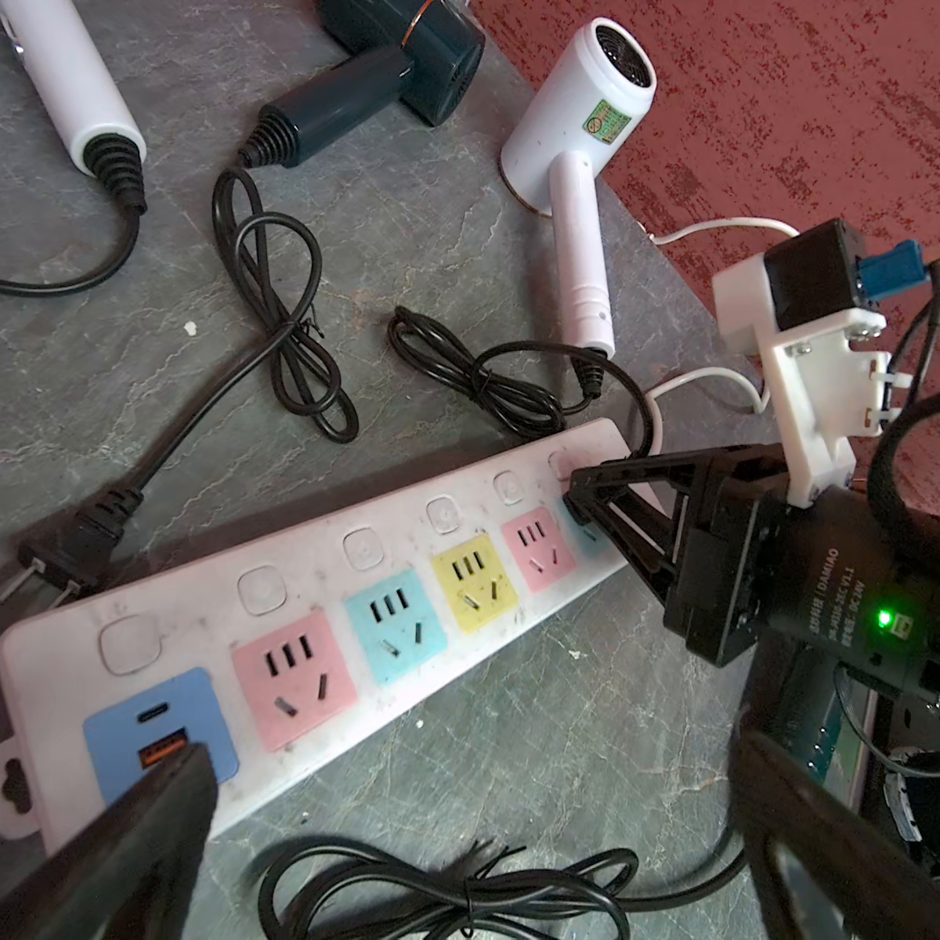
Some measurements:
**If the gripper visits the black plug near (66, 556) and then comes home, is the outward part of the trip rightward as seen from the wrist camera?**
no

**If this photo were mirrored horizontally, which would appear on the left, the black plug or the long white pastel-socket power strip?**
the long white pastel-socket power strip

**Right or left: which direction should I push the long white pastel-socket power strip to close its gap with the photo's centre line?**
right

